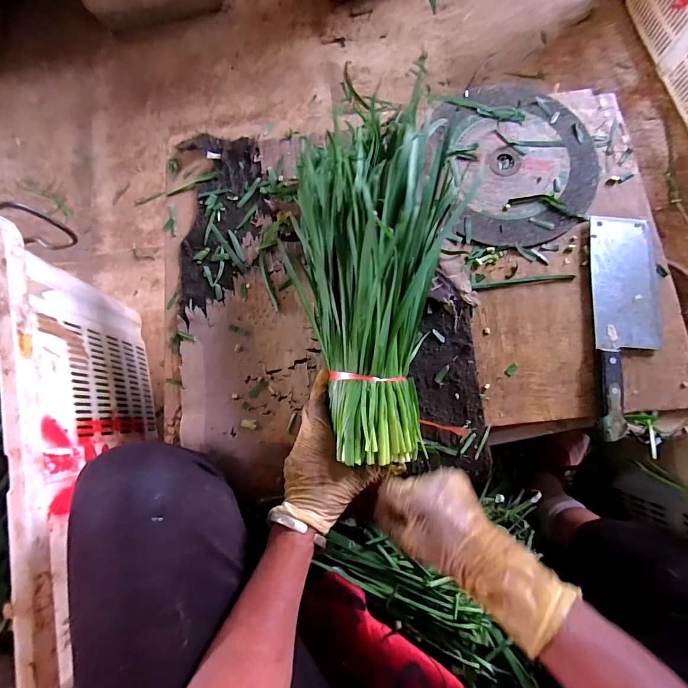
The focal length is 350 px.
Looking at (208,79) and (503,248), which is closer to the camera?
(503,248)

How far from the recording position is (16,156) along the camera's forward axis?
0.821m

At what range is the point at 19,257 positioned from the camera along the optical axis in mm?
425

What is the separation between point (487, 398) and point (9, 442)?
53.8 centimetres

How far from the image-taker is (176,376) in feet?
1.487

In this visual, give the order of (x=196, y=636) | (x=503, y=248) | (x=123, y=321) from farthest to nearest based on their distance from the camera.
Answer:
(x=123, y=321) → (x=503, y=248) → (x=196, y=636)

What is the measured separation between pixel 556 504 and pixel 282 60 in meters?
1.093

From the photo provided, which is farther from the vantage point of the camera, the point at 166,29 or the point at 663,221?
the point at 166,29

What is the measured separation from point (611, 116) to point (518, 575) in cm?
60.4

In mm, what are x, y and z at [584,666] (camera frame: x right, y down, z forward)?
(170, 229, 249)

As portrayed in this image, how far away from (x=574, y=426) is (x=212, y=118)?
3.132 feet

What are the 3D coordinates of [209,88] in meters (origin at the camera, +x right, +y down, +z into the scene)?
(-0.322, -0.614, 0.844)

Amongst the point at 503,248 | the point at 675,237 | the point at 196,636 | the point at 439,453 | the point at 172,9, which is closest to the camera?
the point at 196,636

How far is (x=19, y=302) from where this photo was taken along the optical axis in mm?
411

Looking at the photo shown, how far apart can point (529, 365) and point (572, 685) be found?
300 mm

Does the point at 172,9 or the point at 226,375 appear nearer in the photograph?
the point at 226,375

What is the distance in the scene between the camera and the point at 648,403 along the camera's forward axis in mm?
431

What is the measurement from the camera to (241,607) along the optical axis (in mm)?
295

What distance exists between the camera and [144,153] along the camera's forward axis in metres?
0.810

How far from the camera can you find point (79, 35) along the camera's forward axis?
0.855m

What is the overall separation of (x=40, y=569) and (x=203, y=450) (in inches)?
7.26

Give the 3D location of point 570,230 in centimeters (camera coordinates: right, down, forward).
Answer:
(30.4, -15.3, 47.3)

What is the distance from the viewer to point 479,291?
46.4 centimetres
